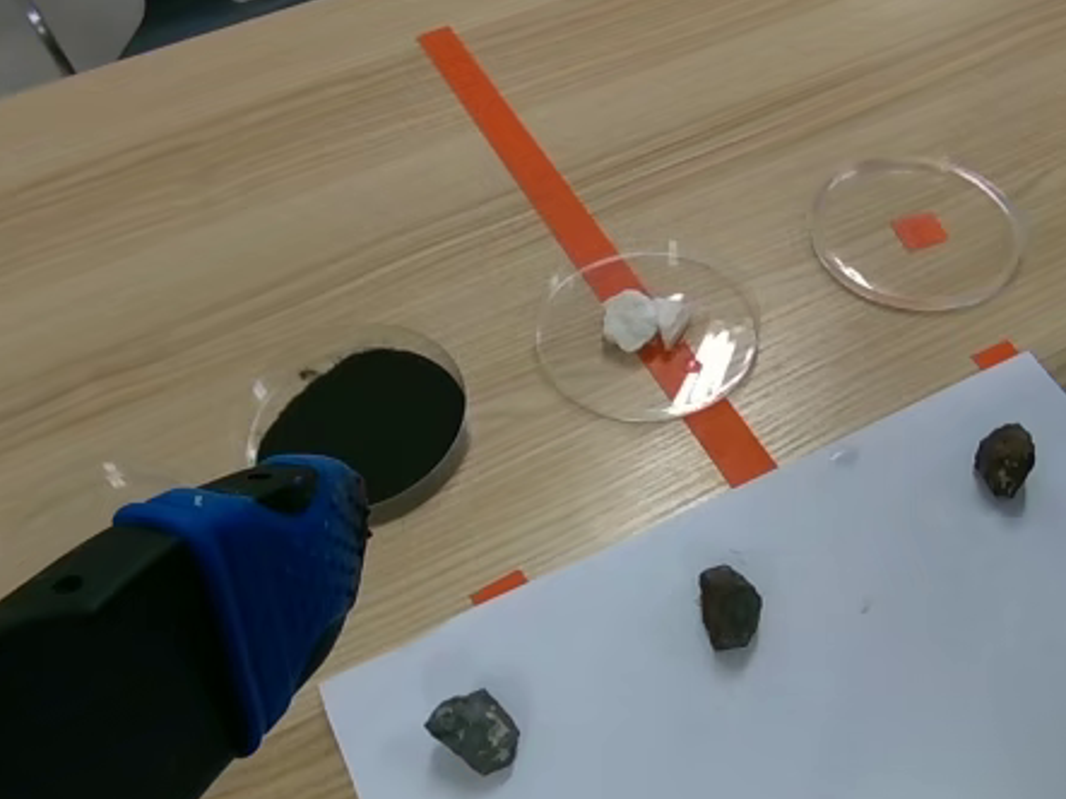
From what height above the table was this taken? Roughly 30 cm
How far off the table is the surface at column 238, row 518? Roughly 22 cm
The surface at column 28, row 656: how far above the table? Roughly 23 cm
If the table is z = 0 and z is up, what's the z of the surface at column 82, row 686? Roughly 23 cm
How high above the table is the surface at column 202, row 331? Roughly 0 cm
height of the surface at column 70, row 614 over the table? Roughly 23 cm
